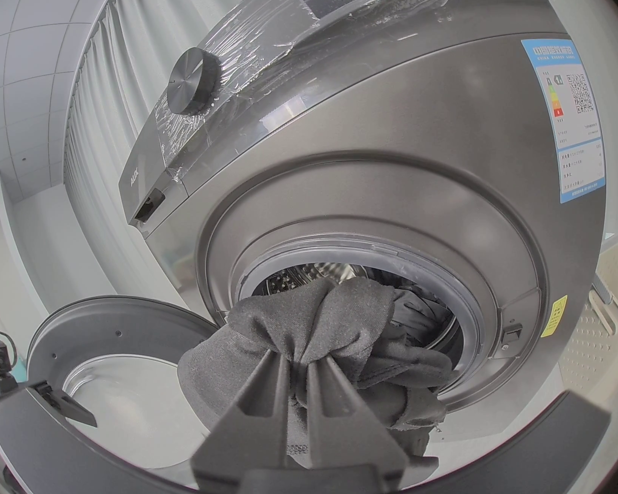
Query: What's the camera's distance to the spot at (196, 299) in mm?
Result: Approx. 312 millimeters.
Query: I'd like the distance from the camera to the spot at (295, 170). Use mm.
Result: Approx. 144 millimeters.
Query: How far is the spot at (358, 89) from where the picture was taken in mm?
Result: Approx. 96 millimeters.
Query: 42 millimeters — is the spot at (200, 374) closer than that to the camera?
Result: No.
Query: Quick one: depth of the spot at (249, 85) in mm?
Result: Approx. 106 millimeters.
Query: What's the 3D distance the spot at (196, 299) to the spot at (249, 85) in mm?
Result: Approx. 334 millimeters.
Query: Guess how far the spot at (353, 77) is from the lens. Use mm.
Result: Approx. 93 millimeters.
Query: Let me know the depth of the spot at (357, 95). Use mm.
Result: Approx. 98 millimeters.
